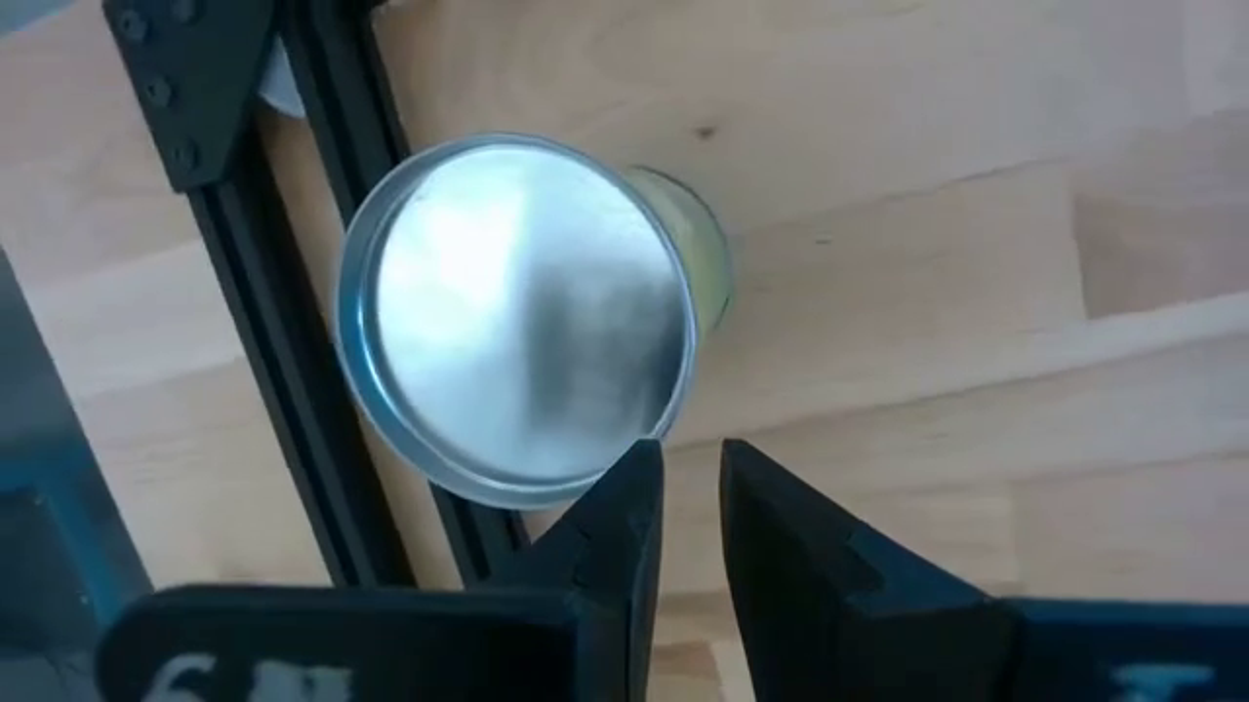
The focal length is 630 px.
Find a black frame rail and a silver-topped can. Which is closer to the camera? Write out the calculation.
Black frame rail: at (192, 41), depth ≈ 18.8 cm
Silver-topped can: at (535, 273), depth ≈ 11.5 cm
Compare the depths: 11.5 < 18.8
Closer to the camera: silver-topped can
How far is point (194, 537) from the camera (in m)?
0.269
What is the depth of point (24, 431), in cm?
131.5
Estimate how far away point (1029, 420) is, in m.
0.185
